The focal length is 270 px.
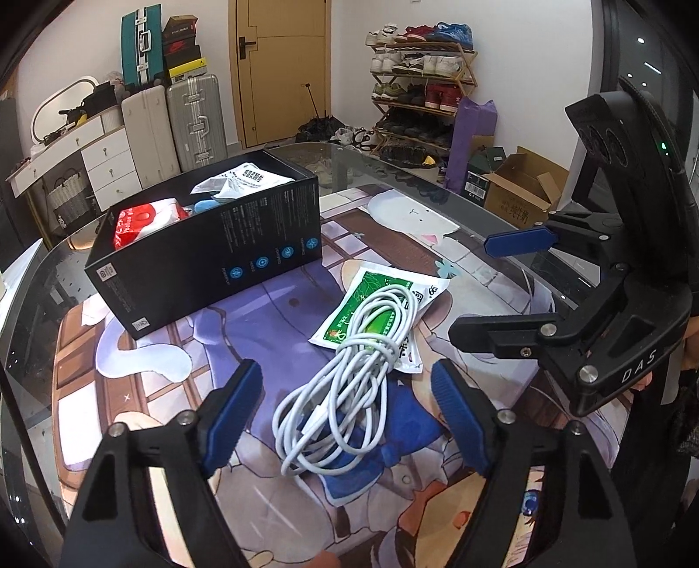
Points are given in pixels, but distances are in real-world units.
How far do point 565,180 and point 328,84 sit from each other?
213.8 cm

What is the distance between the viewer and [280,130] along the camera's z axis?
6.753 ft

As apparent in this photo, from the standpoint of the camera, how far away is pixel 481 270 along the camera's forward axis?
222 mm

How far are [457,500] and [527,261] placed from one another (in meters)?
0.240

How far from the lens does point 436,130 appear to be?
52.65 inches

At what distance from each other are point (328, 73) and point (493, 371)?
2708 millimetres

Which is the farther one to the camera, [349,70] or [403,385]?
[349,70]

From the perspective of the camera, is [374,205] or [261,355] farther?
[374,205]

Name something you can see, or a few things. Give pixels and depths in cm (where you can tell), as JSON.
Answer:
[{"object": "coiled white cable", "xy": [345, 389]}, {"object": "shoe rack", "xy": [419, 87], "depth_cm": 125.4}, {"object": "cardboard box", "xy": [520, 192], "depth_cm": 93.9}, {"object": "white pouch", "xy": [242, 179], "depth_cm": 21.5}, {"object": "white dresser", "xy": [87, 148]}, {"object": "black box", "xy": [209, 244], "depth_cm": 15.8}]

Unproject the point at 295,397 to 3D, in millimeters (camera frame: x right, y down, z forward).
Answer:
(-23, 48, 113)

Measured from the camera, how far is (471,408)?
0.075 metres

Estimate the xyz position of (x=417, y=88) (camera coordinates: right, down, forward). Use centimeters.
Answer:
(42.6, -124.0, 126.6)

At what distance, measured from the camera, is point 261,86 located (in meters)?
1.677

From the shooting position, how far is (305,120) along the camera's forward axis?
2119 millimetres

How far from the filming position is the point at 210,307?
0.606 feet

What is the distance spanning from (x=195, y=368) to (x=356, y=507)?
126mm

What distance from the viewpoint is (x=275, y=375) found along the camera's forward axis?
14.9 centimetres
